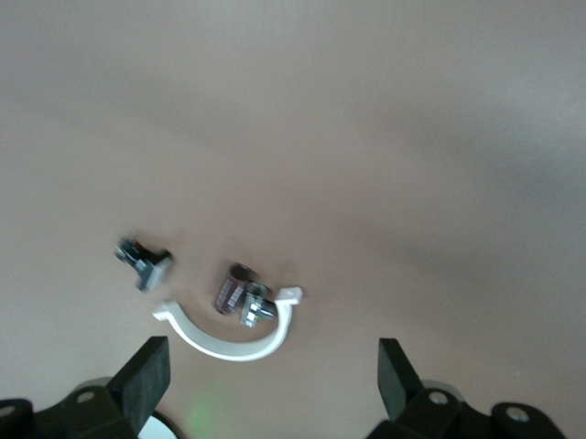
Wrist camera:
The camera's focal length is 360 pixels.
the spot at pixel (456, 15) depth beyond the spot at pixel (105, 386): 169 mm.
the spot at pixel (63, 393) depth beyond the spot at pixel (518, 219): 261 mm.
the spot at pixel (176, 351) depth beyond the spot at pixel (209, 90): 172 mm.
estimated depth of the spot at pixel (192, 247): 429 mm.
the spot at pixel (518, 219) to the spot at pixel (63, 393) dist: 739 mm.
